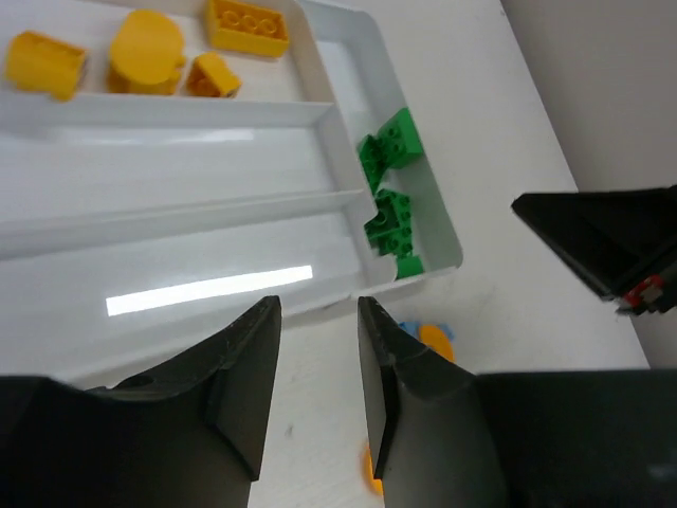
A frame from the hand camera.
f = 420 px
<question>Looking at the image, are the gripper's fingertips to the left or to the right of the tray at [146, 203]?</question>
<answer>Right.</answer>
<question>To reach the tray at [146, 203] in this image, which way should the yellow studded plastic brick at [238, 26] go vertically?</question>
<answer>Down.</answer>
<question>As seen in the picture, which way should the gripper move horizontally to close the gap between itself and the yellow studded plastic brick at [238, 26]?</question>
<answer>Left.</answer>
